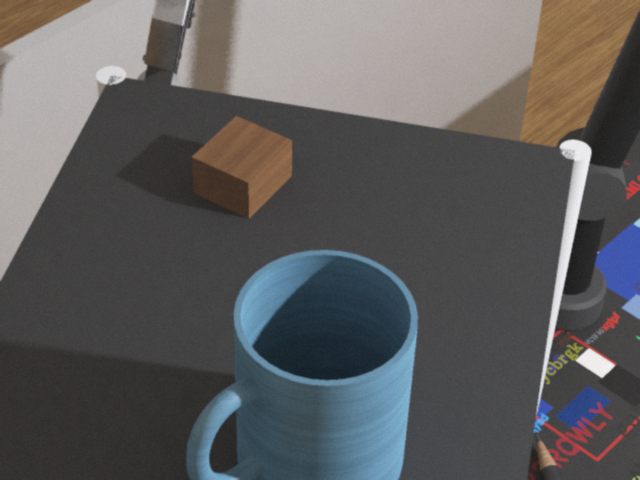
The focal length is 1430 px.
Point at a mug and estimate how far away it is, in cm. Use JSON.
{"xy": [316, 340], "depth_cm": 69.6}
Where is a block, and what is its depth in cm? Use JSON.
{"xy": [242, 166], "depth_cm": 80.5}
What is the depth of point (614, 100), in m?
1.17
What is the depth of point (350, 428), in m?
0.62
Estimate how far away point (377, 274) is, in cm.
65.2
